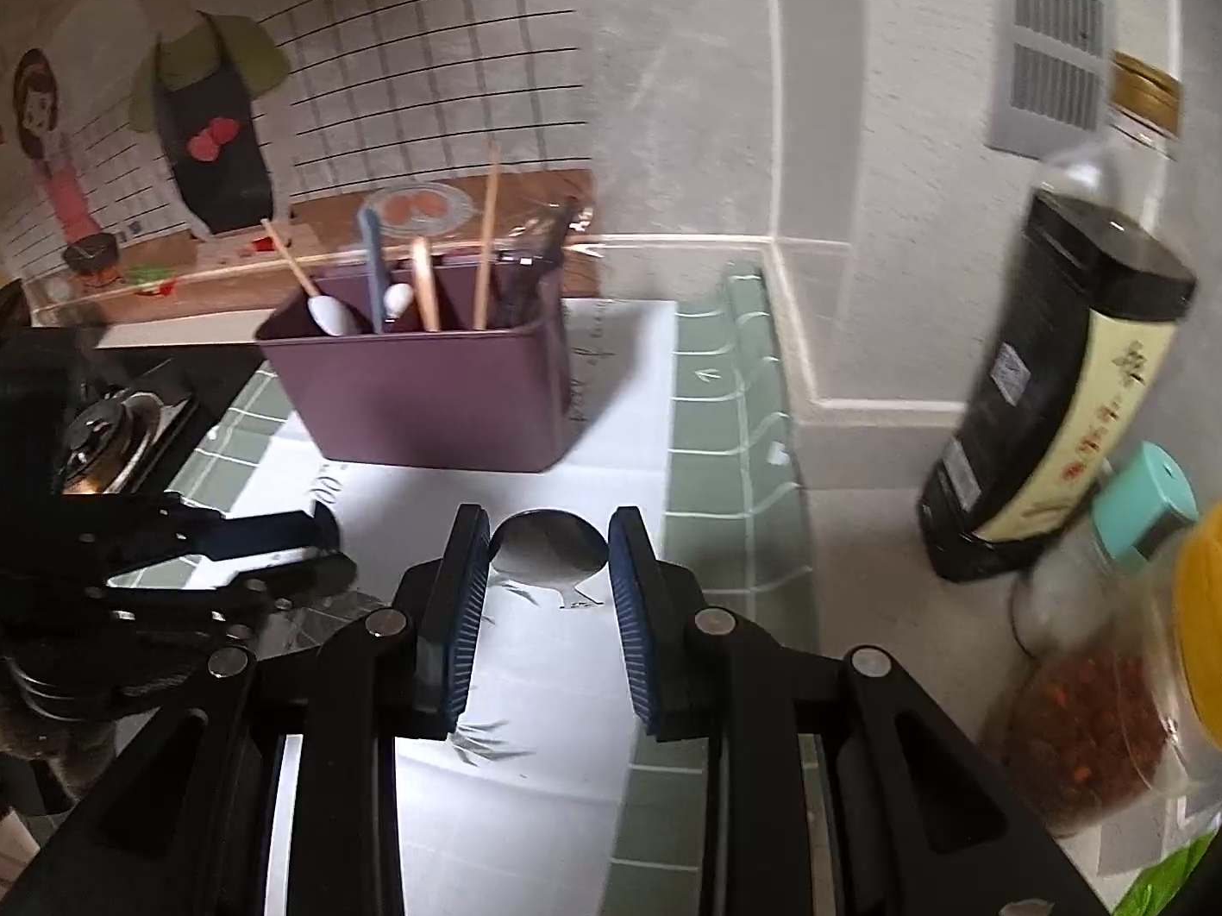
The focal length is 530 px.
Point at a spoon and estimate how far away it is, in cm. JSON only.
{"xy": [552, 549], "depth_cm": 13.5}
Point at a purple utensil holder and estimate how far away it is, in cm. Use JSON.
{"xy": [456, 398], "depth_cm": 29.5}
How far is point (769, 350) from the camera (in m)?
0.323
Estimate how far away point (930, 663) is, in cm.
18.9
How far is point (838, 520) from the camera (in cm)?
26.7
